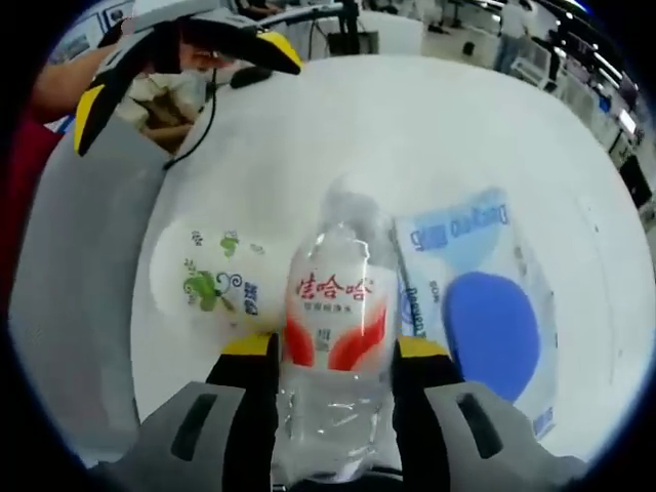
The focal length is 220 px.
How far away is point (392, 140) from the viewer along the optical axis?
0.20 m

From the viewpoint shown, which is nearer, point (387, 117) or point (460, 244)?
point (460, 244)

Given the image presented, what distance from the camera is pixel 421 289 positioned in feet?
0.42

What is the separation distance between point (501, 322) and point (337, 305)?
11.8cm

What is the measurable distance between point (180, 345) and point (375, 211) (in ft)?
0.64

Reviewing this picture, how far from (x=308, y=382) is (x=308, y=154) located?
198mm

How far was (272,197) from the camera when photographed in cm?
18.6

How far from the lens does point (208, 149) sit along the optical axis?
0.24m

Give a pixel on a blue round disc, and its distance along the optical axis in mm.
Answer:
[486, 317], 110 mm

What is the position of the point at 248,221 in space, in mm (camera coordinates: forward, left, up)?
(177, 72, 17)

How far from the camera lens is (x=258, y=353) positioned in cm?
8.2

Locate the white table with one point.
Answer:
(409, 133)

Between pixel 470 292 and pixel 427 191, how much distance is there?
0.306ft

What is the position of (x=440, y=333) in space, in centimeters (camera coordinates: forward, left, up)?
(11.7, -6.8, -5.8)

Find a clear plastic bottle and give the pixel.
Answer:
(331,339)

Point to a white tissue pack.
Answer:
[211,286]

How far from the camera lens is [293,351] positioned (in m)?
0.08

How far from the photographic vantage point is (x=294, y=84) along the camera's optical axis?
11.97 inches

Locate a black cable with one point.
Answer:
[213,110]

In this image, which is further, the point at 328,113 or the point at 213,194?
the point at 328,113

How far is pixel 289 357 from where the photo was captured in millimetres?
81

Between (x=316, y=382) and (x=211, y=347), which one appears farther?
(x=211, y=347)
